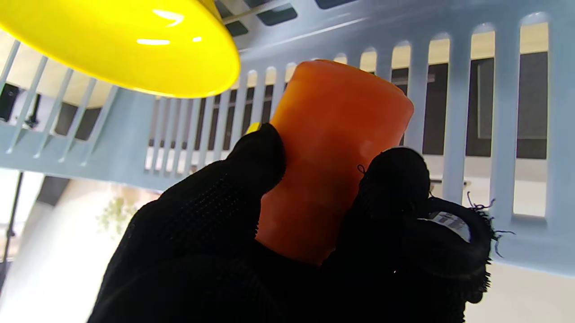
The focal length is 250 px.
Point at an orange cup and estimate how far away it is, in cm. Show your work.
Position in the image: (344, 112)
Edge pixels: (276, 252), (364, 71)
Apparent size = sqrt((364 - 276)^2 + (252 - 71)^2) = 201 px
Physical size ≈ 8.7 cm
Depth = focal length * physical size / apparent size = 250 * 8.7 / 201 = 10.8 cm
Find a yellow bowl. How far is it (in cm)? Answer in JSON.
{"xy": [150, 45], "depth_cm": 19.6}
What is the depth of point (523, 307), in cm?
23.4
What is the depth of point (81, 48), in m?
0.18
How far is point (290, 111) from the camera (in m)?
0.11
